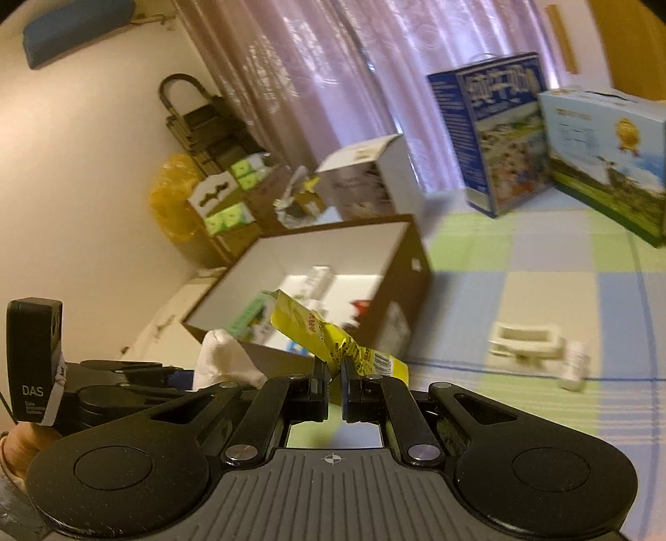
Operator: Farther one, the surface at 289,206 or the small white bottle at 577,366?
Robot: the surface at 289,206
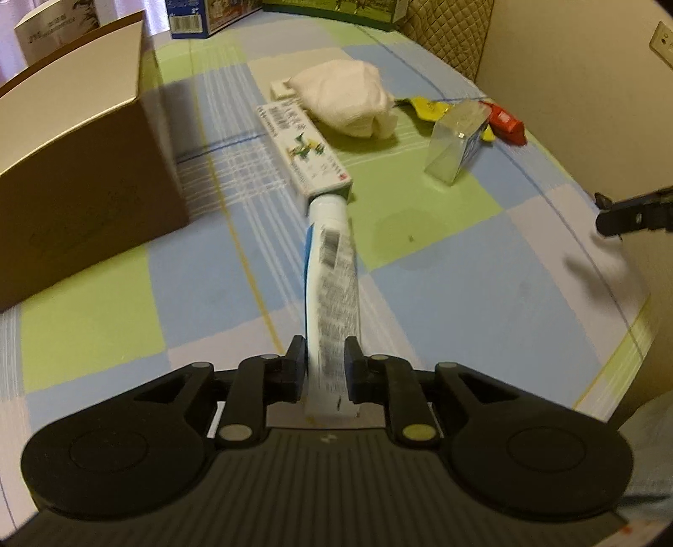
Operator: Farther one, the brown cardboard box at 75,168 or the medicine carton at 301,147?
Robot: the medicine carton
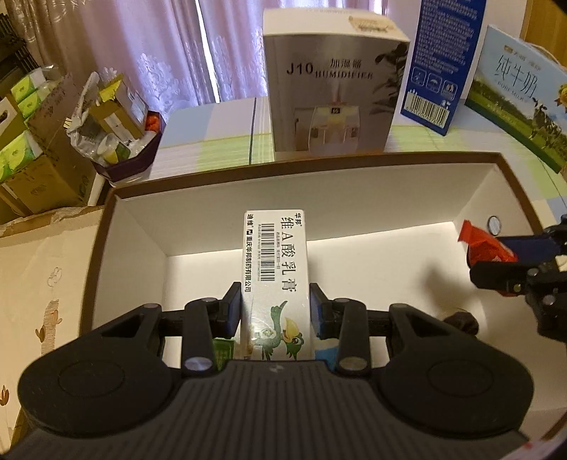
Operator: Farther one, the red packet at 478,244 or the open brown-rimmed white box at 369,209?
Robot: the open brown-rimmed white box
